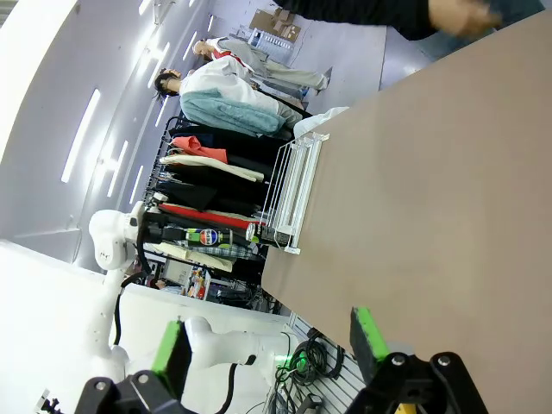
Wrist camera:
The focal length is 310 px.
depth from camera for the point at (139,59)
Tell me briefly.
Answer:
It's 11.8 feet away.
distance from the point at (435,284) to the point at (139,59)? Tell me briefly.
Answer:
I get 14.5 feet.
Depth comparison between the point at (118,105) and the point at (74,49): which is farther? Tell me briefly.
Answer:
The point at (118,105) is the farther one.
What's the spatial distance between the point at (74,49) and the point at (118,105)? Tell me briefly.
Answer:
Around 4.0 feet, point to point.
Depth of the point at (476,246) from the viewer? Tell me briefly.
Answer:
Estimated at 1.2 feet.
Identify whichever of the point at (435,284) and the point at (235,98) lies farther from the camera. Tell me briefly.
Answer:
The farther one is the point at (235,98).
